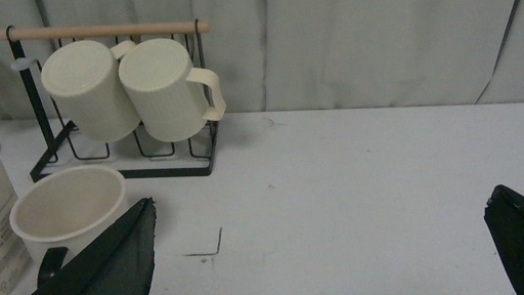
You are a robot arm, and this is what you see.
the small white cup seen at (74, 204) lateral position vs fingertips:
Left: 204 mm.
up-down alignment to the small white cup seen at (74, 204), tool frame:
Down: 212 mm.
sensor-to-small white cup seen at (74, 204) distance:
400 mm.
